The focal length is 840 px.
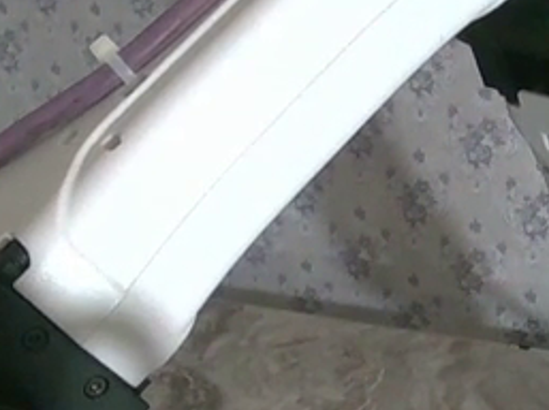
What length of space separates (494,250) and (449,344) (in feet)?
0.38

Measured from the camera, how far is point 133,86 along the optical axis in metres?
0.23

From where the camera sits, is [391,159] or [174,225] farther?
[391,159]

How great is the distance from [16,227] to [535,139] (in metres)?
0.22

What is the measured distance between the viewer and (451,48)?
0.76m

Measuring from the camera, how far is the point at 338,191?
846mm

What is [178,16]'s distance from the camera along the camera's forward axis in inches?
9.51

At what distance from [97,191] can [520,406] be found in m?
0.52

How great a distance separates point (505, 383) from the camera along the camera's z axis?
67.8 centimetres

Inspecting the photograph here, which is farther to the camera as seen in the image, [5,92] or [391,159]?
[5,92]

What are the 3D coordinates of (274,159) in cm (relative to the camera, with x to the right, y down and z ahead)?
(0.0, -1.3, 23.7)

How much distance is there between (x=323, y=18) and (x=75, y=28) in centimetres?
72.1

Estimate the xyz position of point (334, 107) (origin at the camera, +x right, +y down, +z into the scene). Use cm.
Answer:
(1.7, -2.8, 24.3)

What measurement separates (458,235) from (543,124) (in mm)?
488

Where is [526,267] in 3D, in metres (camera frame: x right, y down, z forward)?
(0.242, 0.061, 0.795)

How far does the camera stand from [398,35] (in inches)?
9.68

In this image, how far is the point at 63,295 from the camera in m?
0.21

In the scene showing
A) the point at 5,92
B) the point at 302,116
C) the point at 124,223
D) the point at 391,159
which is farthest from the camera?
the point at 5,92

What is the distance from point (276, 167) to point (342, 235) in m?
0.63

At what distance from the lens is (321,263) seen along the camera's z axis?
879mm

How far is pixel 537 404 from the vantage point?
64.6 centimetres

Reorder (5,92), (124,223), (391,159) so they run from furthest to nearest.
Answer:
(5,92)
(391,159)
(124,223)
